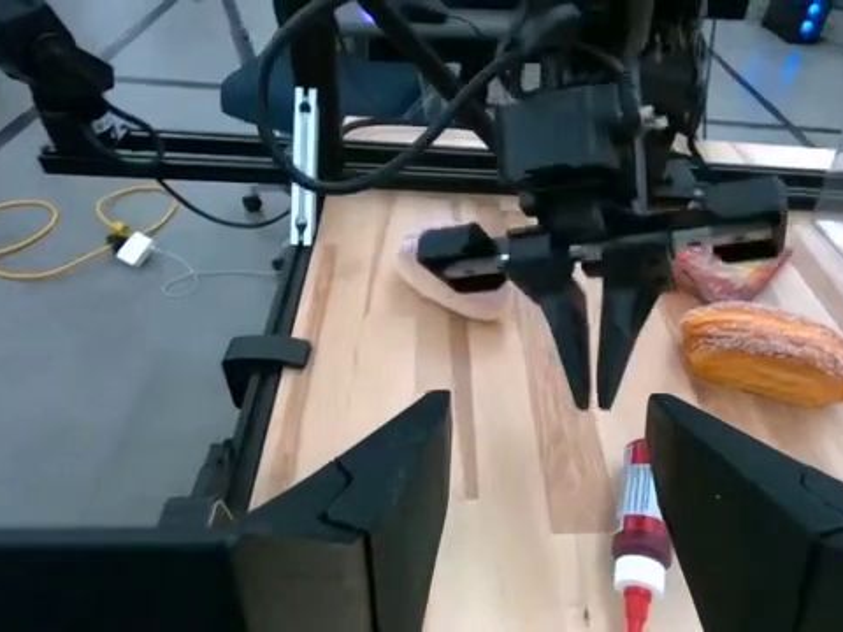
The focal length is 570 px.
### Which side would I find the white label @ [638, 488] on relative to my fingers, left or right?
right

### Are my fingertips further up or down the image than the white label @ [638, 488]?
up

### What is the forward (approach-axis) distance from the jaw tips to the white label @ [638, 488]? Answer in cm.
20.8 cm

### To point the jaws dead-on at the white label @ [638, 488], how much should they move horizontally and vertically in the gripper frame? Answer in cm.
right: 7.9 cm, down: 17.3 cm

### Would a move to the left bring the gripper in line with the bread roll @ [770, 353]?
no

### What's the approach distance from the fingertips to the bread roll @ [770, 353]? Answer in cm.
29.7 cm

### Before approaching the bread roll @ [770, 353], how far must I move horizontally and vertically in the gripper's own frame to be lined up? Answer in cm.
right: 19.4 cm, down: 11.9 cm

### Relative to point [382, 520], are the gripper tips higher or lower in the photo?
higher

